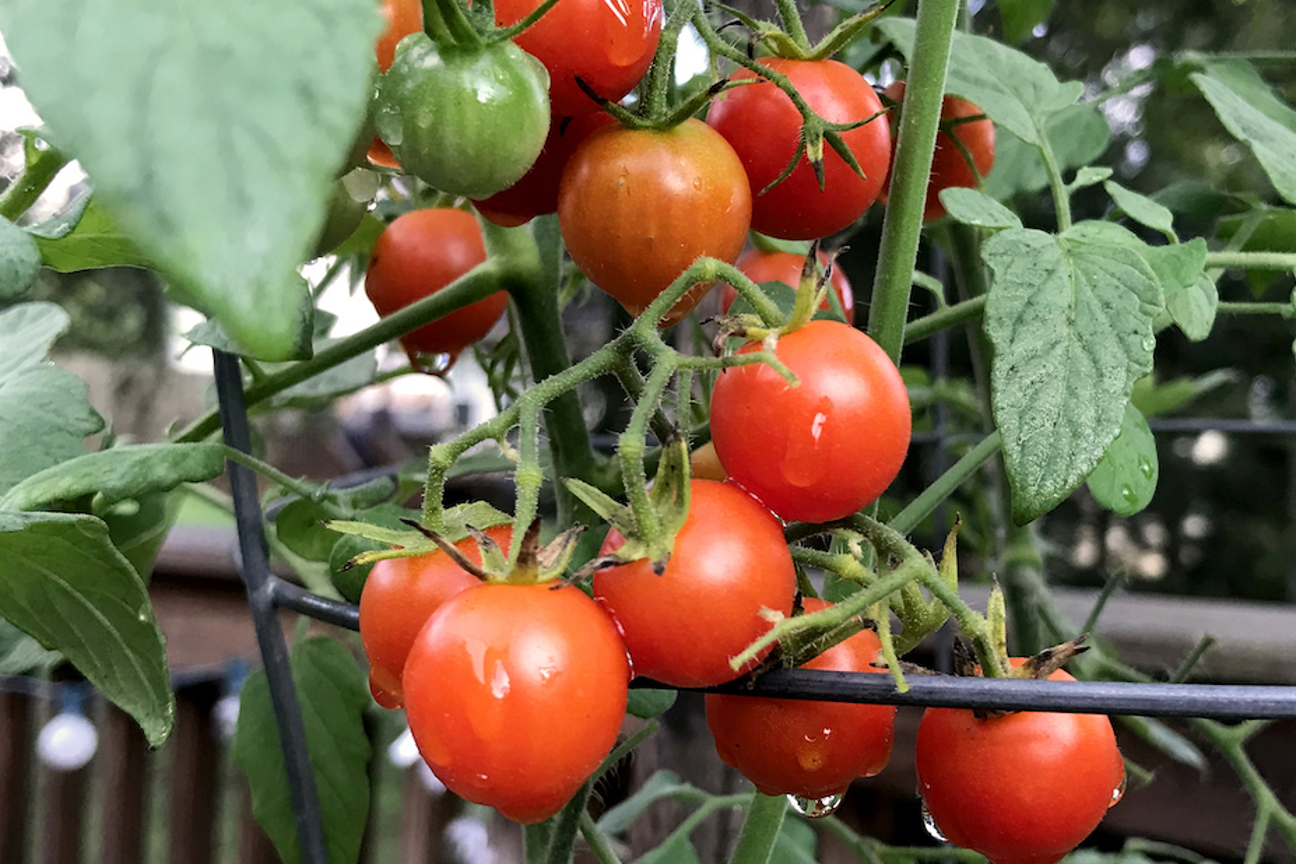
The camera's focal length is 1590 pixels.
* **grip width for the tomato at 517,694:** 3.0 cm
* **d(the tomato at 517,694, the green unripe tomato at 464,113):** 8.0 cm
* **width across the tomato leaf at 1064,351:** 2.4 cm
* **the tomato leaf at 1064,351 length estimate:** 4.4 cm
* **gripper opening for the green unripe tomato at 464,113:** 2.5 cm
